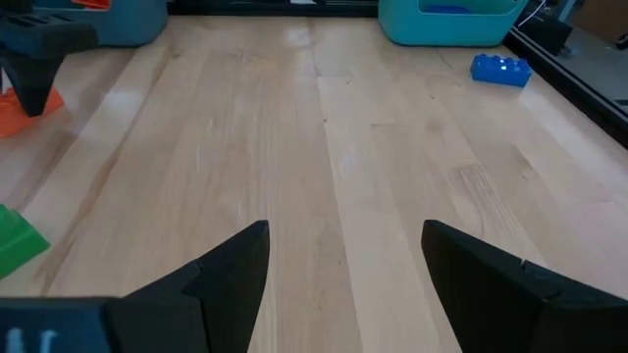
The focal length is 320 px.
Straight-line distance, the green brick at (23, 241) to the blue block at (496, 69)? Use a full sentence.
The blue block at (496, 69) lies at a distance from the green brick at (23, 241) of about 471 mm.

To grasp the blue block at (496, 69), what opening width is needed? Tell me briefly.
The blue block at (496, 69) measures 32 mm across.

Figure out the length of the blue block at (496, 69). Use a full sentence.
End to end, the blue block at (496, 69) spans about 66 mm.

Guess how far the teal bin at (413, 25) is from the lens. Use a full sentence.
The teal bin at (413, 25) is at a depth of 426 mm.

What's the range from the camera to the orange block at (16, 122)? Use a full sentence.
The orange block at (16, 122) lies at roughly 287 mm from the camera.

